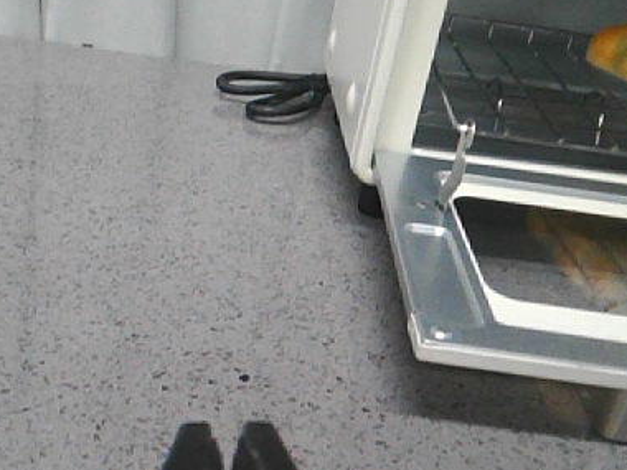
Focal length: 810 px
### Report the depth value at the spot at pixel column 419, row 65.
15.1 inches

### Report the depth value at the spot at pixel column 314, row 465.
10.2 inches

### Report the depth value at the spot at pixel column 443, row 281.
12.1 inches

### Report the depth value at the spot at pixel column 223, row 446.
10.2 inches

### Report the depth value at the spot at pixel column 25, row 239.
13.8 inches

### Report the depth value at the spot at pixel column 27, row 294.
12.3 inches

